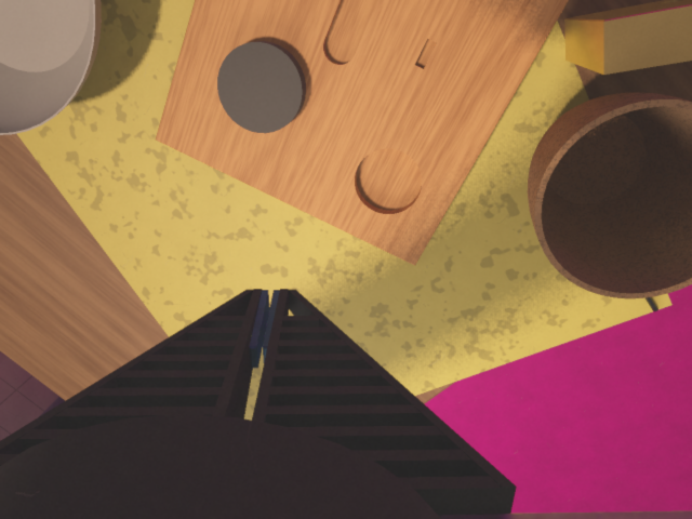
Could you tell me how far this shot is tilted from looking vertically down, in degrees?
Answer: 26
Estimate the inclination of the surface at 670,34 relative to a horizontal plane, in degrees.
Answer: 0
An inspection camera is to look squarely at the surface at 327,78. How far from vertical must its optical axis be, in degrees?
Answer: 0
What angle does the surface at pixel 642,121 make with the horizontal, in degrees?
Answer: 70
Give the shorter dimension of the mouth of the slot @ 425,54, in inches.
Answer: 0.2
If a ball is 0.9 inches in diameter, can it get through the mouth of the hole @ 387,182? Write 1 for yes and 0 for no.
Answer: 1
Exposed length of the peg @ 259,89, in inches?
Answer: 0.4
